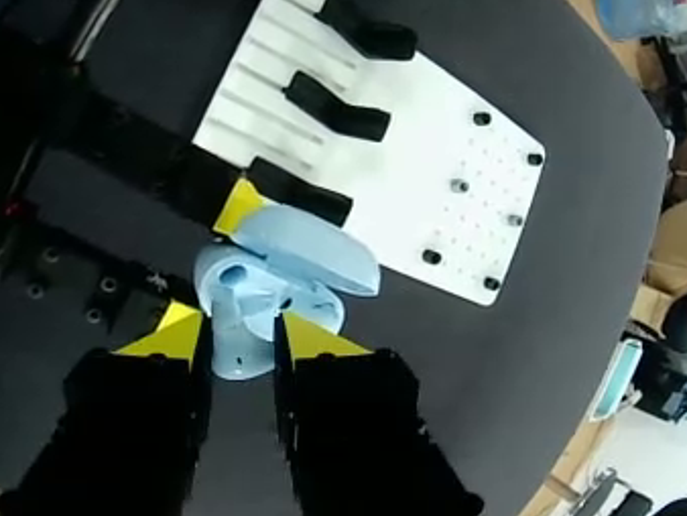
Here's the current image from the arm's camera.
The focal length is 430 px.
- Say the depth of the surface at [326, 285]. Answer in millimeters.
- 137 mm
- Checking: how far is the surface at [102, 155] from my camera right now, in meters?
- 0.106 m
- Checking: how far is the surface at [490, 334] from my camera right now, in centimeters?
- 40.9 cm
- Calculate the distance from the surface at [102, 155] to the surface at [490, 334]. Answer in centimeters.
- 38.7 cm
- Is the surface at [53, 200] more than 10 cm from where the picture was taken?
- yes
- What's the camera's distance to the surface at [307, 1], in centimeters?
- 25.5 cm
